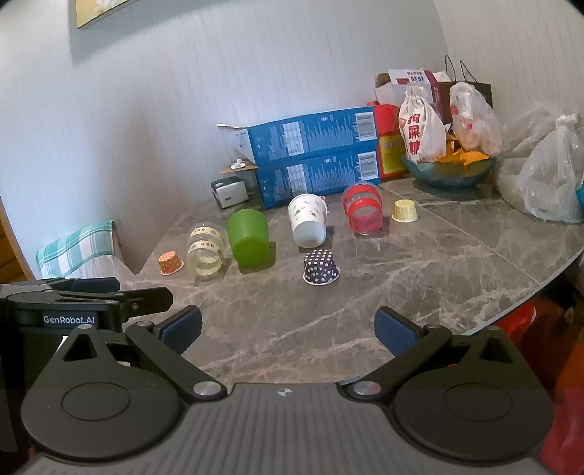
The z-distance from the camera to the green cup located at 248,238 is 39 centimeters.
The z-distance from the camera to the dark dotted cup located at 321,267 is 33 centimeters.
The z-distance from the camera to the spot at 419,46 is 72 centimeters.
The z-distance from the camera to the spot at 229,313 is 32 centimeters.
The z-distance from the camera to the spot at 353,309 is 28 centimeters.
